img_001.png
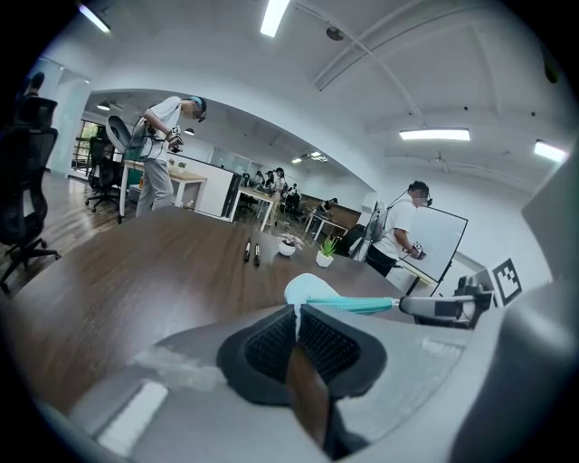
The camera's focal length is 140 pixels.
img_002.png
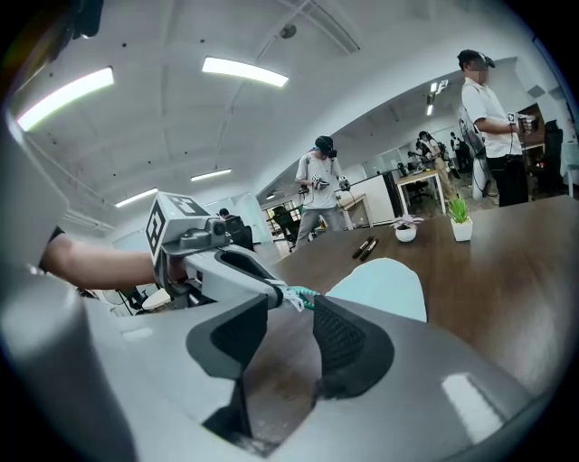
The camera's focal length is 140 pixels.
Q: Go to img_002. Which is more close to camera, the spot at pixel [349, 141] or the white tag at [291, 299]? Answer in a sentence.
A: The white tag at [291, 299] is closest.
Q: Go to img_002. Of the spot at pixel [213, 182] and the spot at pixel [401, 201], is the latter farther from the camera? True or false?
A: False.
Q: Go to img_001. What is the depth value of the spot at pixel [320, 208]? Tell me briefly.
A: Approximately 4.41 m.
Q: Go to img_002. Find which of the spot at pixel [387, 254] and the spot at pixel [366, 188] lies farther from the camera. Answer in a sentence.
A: The spot at pixel [366, 188] is more distant.
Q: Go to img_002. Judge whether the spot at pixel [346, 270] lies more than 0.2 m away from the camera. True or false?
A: True.
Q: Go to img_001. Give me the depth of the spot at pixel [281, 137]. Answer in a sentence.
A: I'd estimate 4.24 m.
